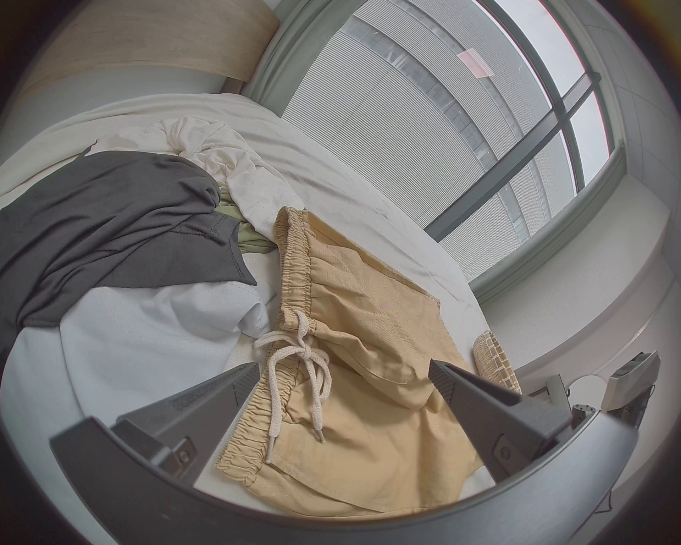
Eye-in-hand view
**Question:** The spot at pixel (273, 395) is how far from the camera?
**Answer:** 0.125 meters

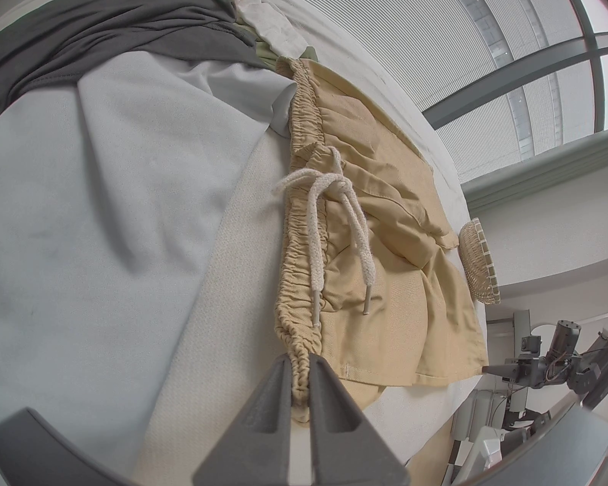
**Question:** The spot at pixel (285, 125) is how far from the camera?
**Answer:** 0.169 meters

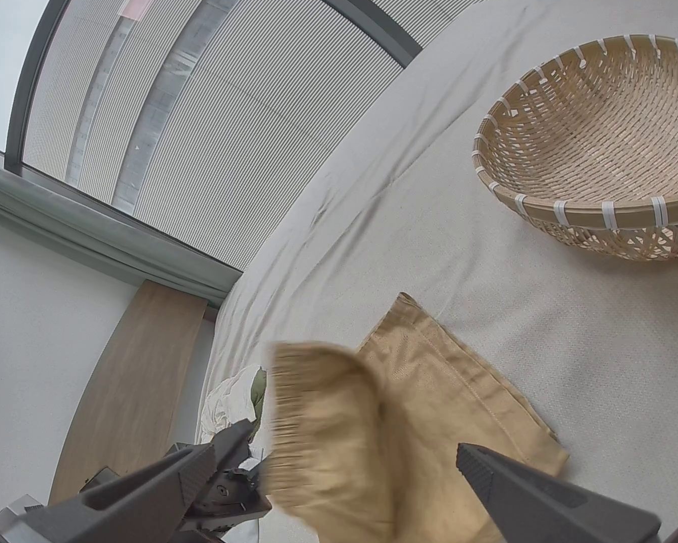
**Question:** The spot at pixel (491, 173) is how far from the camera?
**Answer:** 0.228 meters

